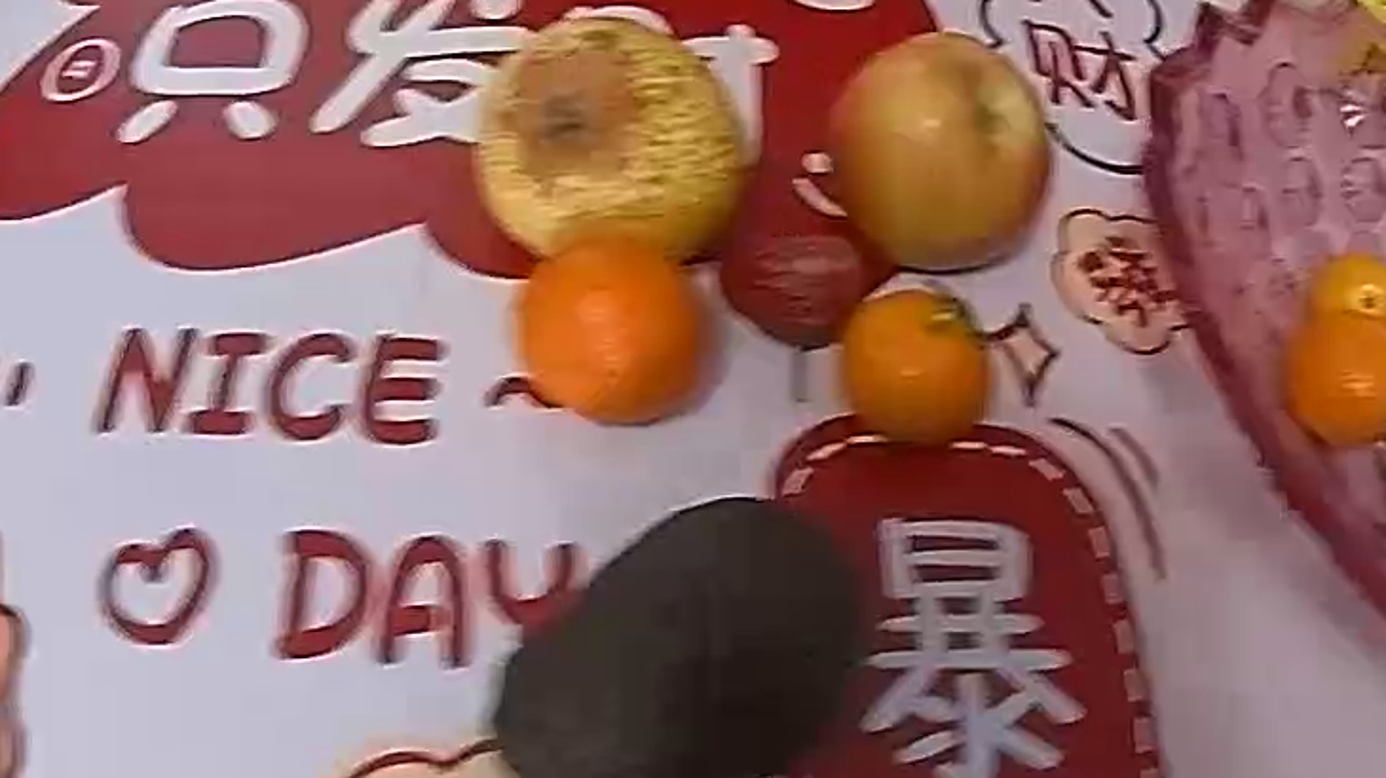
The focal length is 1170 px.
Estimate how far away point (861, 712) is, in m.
0.27
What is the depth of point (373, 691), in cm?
24.7
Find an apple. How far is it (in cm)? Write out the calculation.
Location: (942, 152)
Opposite edges: (858, 69), (1021, 232)
Apparent size = √((1021 − 858)² + (232 − 69)²) = 231 px
Real size ≈ 6.2 cm
Depth = focal length × real size ÷ apparent size = 1170 × 6.2 ÷ 231 = 31.4 cm
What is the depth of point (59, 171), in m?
0.28
